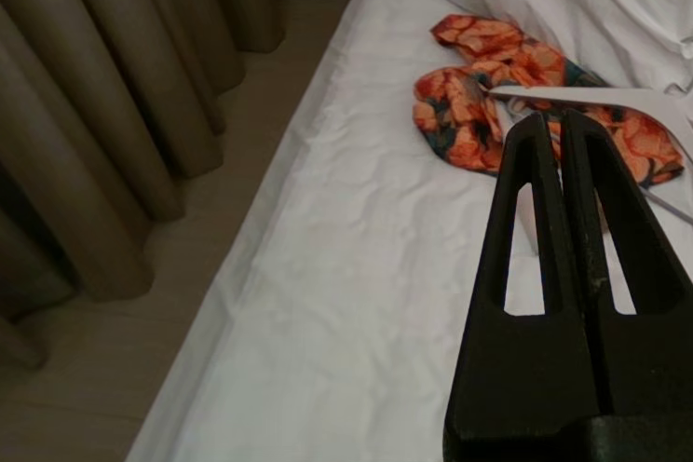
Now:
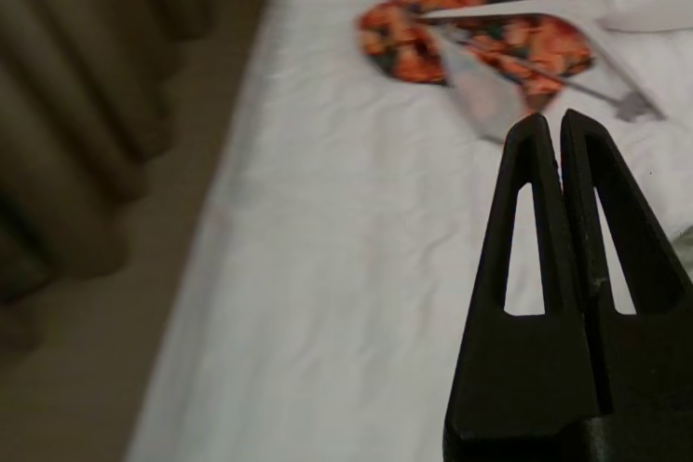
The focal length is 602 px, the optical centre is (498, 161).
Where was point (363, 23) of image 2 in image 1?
[422, 90]
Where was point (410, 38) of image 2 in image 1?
[471, 117]
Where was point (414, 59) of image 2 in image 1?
[472, 143]
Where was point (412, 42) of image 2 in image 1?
[472, 122]
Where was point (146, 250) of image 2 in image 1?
[171, 276]
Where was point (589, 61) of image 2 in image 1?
[676, 169]
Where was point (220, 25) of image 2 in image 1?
[290, 41]
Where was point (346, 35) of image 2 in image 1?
[400, 100]
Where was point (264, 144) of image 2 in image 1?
[284, 225]
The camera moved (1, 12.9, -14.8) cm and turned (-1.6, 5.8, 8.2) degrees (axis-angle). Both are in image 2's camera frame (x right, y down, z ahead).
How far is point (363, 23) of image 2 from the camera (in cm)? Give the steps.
Same point in image 1: (422, 90)
Lens distortion: small
Without the rotation = (422, 90) rotated by (1.6, -5.8, -8.2) degrees = (348, 88)
Disparity in y = 88 - 23 = 65 px
Pixels from centre = 88 - 161 = -73 px
Depth = (focal length × move down - pixels from centre × move ahead) / disparity = (602 × 12.9 - (-73) × (-14.8)) / 65 = (7765.8 - 1080.4) / 65 = 6685.4 / 65 = 102.9 cm
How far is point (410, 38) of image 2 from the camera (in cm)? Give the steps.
Same point in image 1: (471, 117)
Lens distortion: small
Without the rotation = (471, 117) rotated by (1.6, -5.8, -8.2) degrees = (402, 108)
Disparity in y = 108 - 38 = 70 px
Pixels from centre = 108 - 161 = -53 px
Depth = (focal length × move down - pixels from centre × move ahead) / disparity = (602 × 12.9 - (-53) × (-14.8)) / 70 = (7765.8 - 784.4) / 70 = 6981.4 / 70 = 99.7 cm
